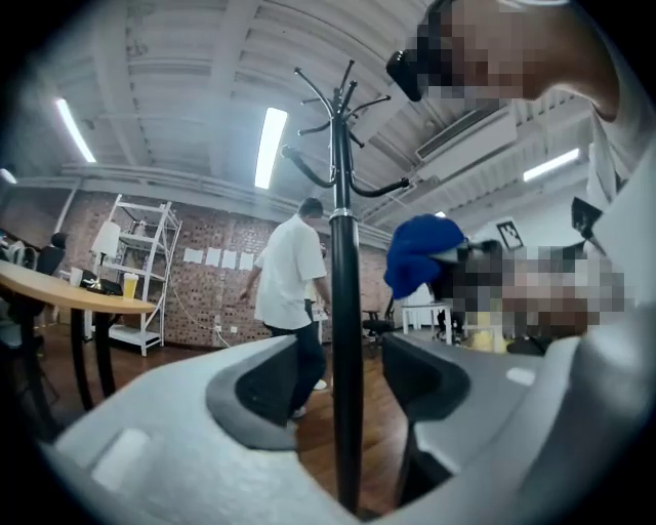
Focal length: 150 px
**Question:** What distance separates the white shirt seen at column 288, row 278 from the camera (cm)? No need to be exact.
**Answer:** 79 cm or so.

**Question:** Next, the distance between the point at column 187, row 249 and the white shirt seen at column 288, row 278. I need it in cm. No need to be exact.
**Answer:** approx 226 cm

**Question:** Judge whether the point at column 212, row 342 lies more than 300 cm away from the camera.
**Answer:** No.

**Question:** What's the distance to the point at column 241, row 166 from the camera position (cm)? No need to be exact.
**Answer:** It's roughly 203 cm from the lens.

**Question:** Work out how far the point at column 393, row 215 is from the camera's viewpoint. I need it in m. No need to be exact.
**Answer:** Around 3.02 m.

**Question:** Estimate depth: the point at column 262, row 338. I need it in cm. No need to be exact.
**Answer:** Approximately 213 cm.

